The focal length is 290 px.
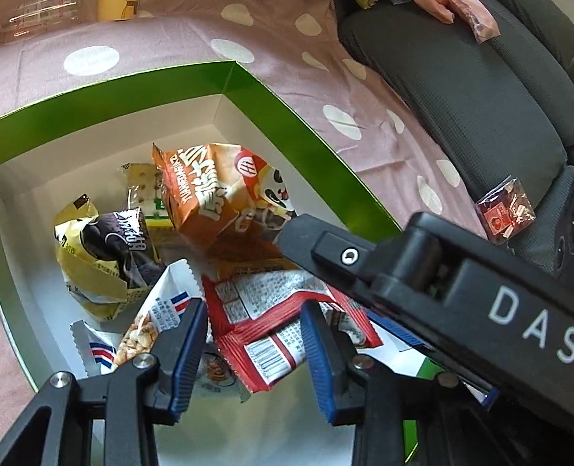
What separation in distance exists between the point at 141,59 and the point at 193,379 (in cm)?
32.6

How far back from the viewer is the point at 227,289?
0.129 metres

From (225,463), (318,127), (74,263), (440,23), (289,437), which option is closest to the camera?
(74,263)

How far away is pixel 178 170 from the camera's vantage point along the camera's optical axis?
12.4 cm

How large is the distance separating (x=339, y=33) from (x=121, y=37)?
53.8 cm

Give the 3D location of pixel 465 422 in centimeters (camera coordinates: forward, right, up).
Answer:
(5.4, 4.9, -5.0)

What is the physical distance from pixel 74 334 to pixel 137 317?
0.037 metres

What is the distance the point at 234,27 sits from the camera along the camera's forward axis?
40.2 centimetres

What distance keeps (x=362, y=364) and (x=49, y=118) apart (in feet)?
0.639

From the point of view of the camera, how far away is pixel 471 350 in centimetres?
3.9

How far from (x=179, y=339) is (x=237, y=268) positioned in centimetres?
6.1

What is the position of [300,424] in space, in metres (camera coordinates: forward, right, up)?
(0.154, 0.011, -0.121)

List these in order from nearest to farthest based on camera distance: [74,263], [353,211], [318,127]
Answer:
[74,263] → [353,211] → [318,127]

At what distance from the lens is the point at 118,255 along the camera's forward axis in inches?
4.31

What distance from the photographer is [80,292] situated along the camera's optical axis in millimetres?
105

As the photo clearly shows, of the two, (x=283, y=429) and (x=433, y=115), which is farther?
(x=433, y=115)

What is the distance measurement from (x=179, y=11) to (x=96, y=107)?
0.369 meters

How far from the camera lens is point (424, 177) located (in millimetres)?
433

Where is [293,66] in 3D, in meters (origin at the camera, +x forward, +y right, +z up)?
(0.407, 0.015, 0.265)

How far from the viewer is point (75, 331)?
10.1 centimetres

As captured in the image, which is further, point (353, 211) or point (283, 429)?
point (353, 211)

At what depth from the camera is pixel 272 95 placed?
190 millimetres

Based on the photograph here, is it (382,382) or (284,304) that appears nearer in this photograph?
(382,382)
